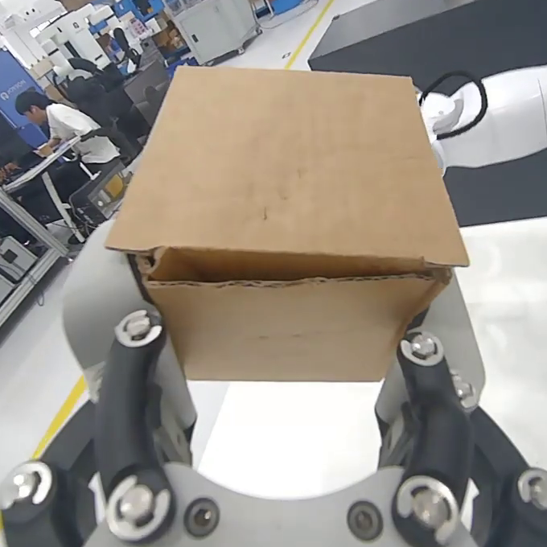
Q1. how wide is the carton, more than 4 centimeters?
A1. yes

